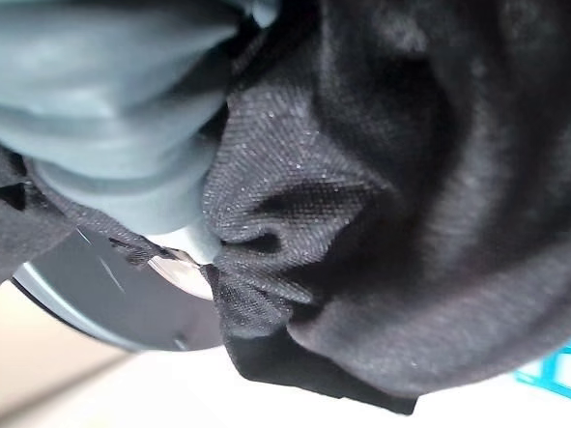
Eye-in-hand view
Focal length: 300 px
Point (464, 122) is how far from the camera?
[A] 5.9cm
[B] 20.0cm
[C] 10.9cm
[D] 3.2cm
A
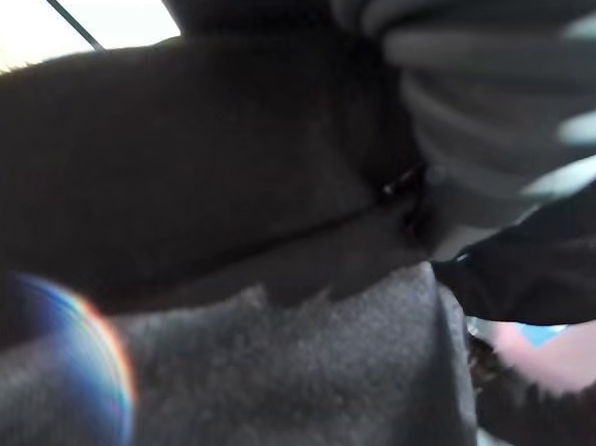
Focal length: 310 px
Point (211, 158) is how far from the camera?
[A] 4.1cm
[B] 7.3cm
B
